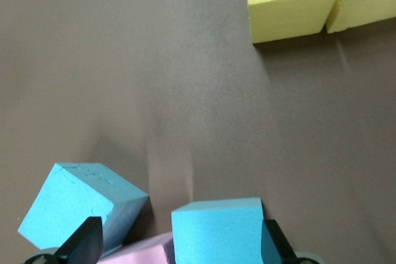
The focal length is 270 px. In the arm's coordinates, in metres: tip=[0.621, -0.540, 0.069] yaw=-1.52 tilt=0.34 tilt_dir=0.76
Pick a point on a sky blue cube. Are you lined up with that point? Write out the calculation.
Sky blue cube: pixel (218, 244)
Going straight down, the gripper lands at: (187, 230)
Offset right in the image ≈ 0.020 m
Offset up in the image ≈ -0.009 m
Image right, in the arm's axes = (cos(yaw), sin(yaw)) = (cos(-1.52), sin(-1.52)) = (0.051, -0.999)
Image up, in the arm's axes = (-sin(yaw), cos(yaw)) = (0.999, 0.051)
Move = offset right × image right + offset up × image up = 0.020 × (0.051, -0.999) + (-0.009) × (0.999, 0.051) = (-0.008, -0.020) m
Target = tip + move = (0.621, -0.540) + (-0.008, -0.020) = (0.613, -0.560) m
Distance to move = √((-0.008)² + (-0.020)²) = 0.022 m
Lined up (within 0.02 m)? 0.022 ≥ 0.02, so no
